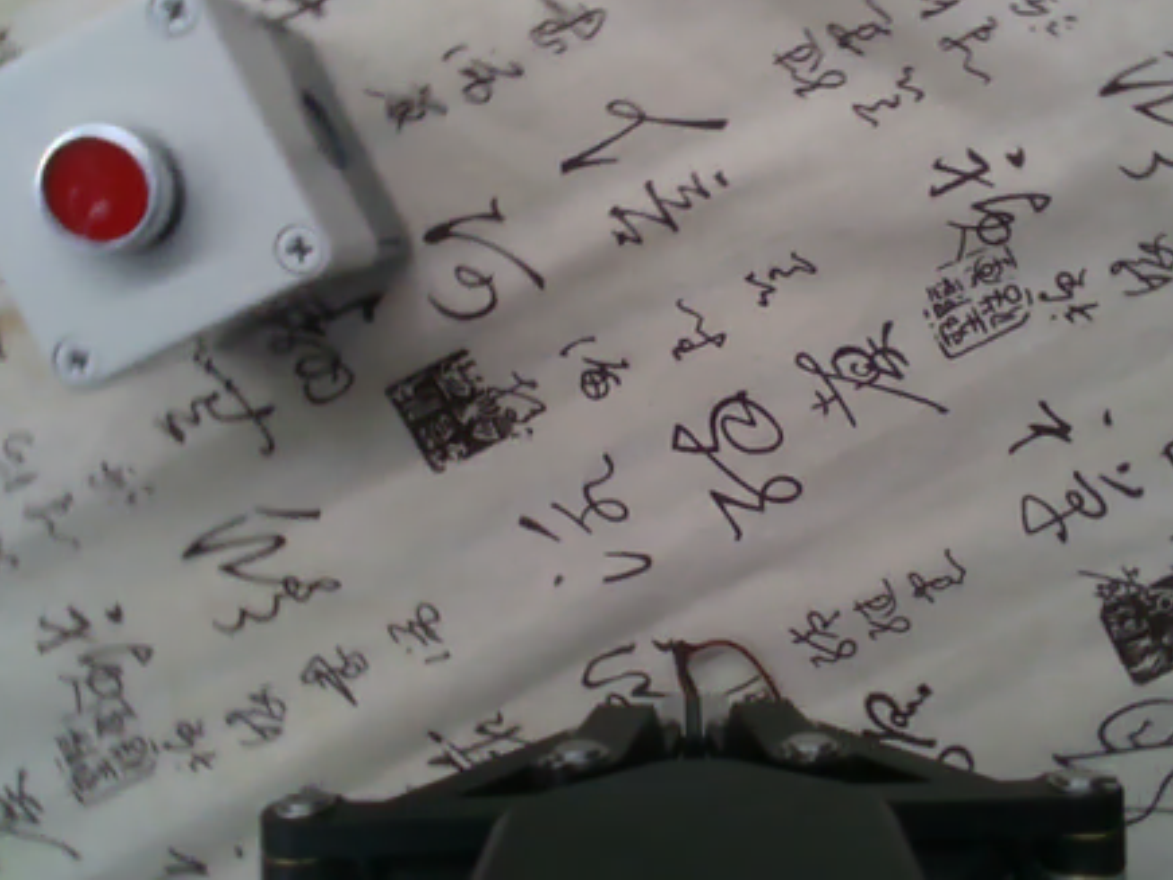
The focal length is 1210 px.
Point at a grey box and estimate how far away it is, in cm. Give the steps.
Position in the image: (154, 181)
Endpoints: (89, 31), (231, 316)
Apparent size = √((231 - 89)² + (316 - 31)²) = 318 px
Actual size ≈ 7.1 cm
Distance from the camera = focal length × actual size / apparent size = 1210 × 7.1 / 318 = 27.0 cm
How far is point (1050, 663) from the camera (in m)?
0.388
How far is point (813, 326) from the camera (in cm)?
37.2
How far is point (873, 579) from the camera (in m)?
0.384
